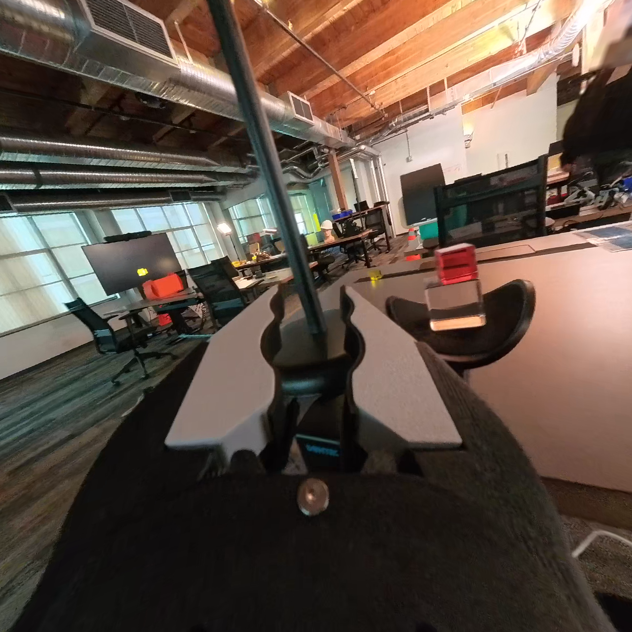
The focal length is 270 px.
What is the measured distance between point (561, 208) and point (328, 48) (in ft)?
14.187

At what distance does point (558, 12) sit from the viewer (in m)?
4.341

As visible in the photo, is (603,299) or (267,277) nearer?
(603,299)

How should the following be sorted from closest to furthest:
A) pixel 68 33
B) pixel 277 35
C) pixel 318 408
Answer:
pixel 318 408
pixel 68 33
pixel 277 35

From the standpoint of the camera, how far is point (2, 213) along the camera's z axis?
14.375 feet

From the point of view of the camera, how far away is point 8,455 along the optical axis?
7.158 feet

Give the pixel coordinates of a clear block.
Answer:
[455,307]

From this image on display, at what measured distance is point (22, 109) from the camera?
3.372m

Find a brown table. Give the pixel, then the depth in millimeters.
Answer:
[564, 393], 227 millimeters

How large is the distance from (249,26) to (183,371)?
4.725 meters

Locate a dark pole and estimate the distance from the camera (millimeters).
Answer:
(263, 164), 346 millimeters

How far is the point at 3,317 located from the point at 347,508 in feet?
24.752

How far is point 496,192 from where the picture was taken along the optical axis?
3.947ft

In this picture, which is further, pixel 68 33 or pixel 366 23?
pixel 366 23

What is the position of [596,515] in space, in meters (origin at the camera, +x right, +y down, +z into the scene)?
(0.174, 0.124, 0.164)

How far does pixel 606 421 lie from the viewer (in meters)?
0.194

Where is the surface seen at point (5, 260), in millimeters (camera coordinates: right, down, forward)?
(-5834, -1042, 4981)

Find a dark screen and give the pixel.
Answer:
[131, 263]

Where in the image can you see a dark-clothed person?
[602, 130]

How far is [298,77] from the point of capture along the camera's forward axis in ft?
13.945

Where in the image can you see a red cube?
(456, 266)

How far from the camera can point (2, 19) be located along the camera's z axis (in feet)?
4.968

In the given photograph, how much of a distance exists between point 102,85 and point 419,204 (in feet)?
12.424
